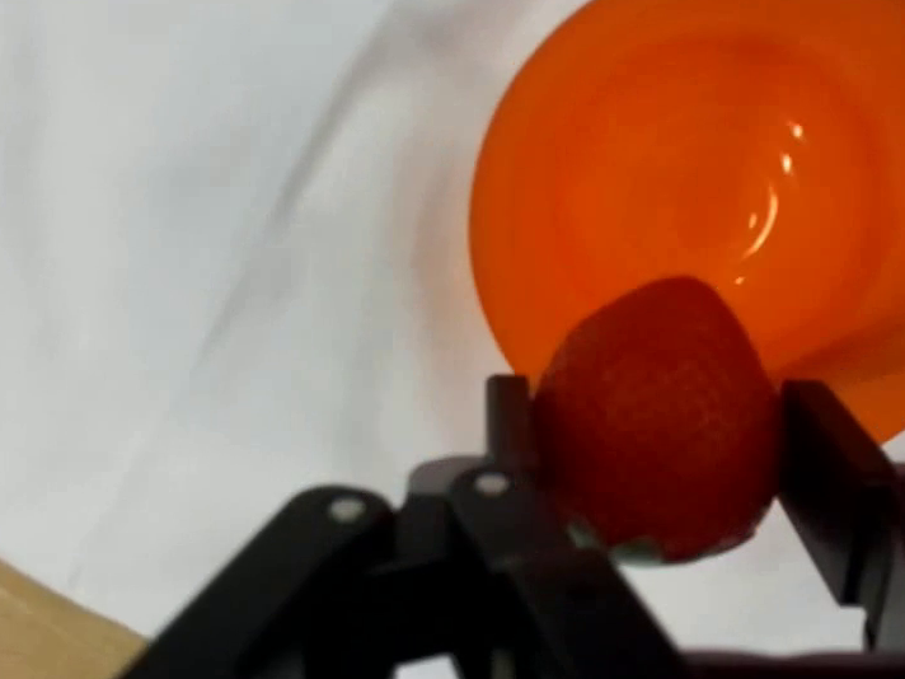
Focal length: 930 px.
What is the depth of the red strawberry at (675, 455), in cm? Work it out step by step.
Actual span ≈ 4.6 cm
Edge pixels: (583, 321), (736, 544)
Span in pixels = √((736 − 583)² + (544 − 321)²) = 270 px
Distance = focal length × actual span ÷ span in pixels = 930 × 4.6 ÷ 270 = 15.8 cm
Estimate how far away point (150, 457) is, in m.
0.29
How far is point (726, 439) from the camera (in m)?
0.15
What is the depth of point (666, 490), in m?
0.15
